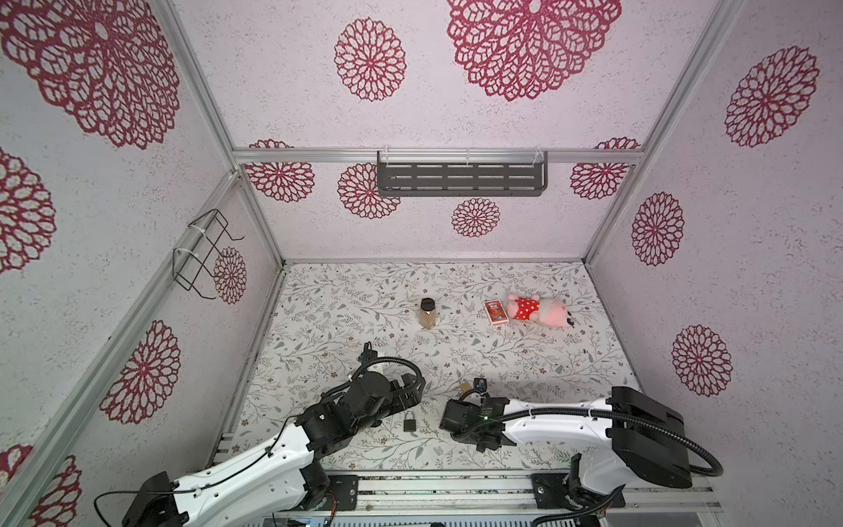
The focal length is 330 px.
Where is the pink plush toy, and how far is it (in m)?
(552, 312), 1.008 m
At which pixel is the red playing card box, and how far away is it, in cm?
(495, 309), 107.1 cm
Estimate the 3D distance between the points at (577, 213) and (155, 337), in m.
1.24
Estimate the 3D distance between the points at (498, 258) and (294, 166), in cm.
78.3
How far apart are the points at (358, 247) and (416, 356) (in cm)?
49.6
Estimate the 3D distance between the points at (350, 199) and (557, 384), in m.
0.85
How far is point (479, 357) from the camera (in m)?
0.98
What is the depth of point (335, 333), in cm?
103.2
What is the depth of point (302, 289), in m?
1.15
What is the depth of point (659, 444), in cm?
43.3
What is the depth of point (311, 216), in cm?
112.6
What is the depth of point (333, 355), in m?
0.98
